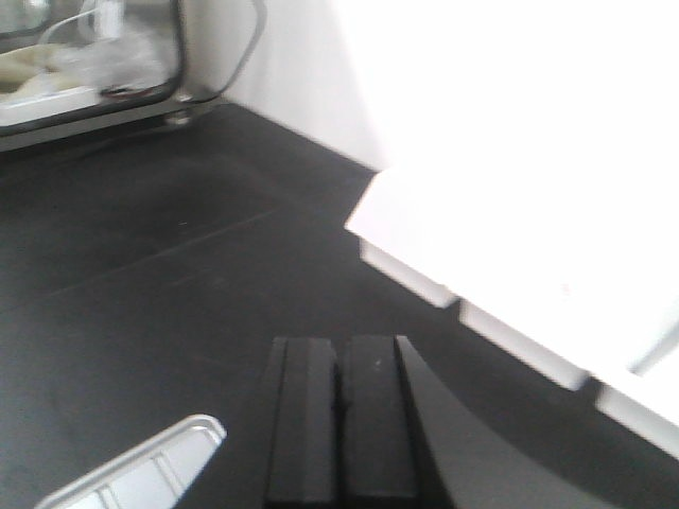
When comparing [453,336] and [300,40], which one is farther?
[300,40]

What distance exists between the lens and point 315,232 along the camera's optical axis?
0.77 metres

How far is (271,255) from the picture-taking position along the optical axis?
710mm

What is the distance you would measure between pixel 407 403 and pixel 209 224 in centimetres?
71.1

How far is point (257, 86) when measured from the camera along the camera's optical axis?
1104 millimetres

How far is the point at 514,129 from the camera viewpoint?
0.71m

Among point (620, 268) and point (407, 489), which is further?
point (620, 268)

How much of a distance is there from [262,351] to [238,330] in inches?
1.68

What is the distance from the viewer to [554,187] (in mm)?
685

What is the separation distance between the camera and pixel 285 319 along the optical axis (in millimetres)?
601

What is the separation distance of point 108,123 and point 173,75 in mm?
151

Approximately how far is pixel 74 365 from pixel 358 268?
1.118 ft

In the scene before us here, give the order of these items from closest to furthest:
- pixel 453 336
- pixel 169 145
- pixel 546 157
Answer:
pixel 453 336 < pixel 546 157 < pixel 169 145

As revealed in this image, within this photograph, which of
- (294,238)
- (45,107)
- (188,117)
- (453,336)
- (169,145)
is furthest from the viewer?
(188,117)

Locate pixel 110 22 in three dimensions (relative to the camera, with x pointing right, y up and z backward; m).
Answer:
(-0.394, 0.370, -0.916)

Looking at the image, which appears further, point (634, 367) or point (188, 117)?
point (188, 117)

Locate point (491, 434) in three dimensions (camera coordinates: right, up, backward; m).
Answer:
(0.023, -0.030, -0.080)

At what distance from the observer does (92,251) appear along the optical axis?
0.70 meters

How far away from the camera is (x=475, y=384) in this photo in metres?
0.53

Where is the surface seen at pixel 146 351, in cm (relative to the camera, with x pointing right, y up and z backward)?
(-19.8, -11.7, -54.6)

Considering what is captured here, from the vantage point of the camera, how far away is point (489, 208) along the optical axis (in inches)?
29.99

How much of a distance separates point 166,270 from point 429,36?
19.13 inches

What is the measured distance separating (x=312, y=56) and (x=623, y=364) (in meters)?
0.71
